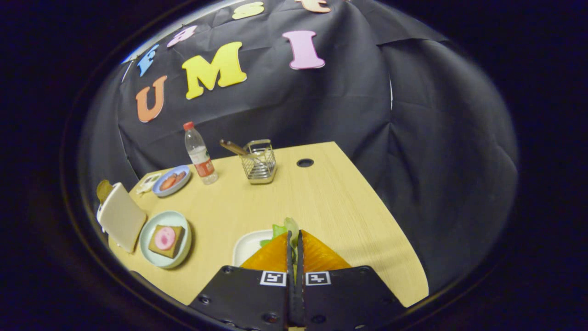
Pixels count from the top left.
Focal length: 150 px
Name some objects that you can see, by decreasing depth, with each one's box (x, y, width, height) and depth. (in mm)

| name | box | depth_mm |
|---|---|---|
| metal wire basket | [239, 139, 38, 45] | 403 |
| plastic bottle | [183, 121, 35, 63] | 359 |
| wooden handled utensil | [219, 139, 30, 16] | 296 |
| white plate | [232, 229, 41, 38] | 222 |

